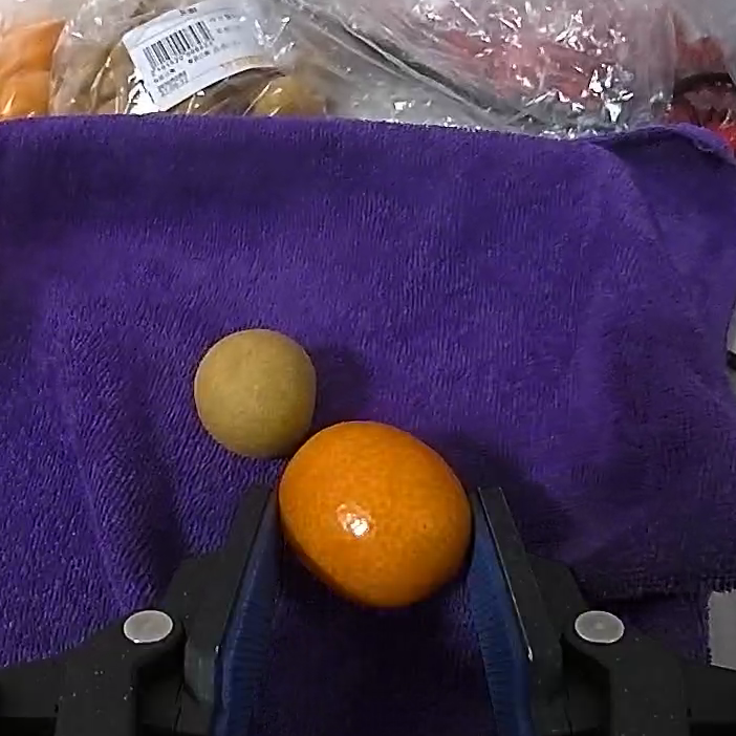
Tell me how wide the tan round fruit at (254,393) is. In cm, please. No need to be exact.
3 cm
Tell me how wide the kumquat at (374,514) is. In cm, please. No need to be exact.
4 cm
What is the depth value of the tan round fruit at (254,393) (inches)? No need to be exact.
5 in
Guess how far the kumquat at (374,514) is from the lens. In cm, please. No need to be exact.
10 cm
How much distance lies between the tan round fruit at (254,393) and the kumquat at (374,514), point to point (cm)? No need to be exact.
4 cm
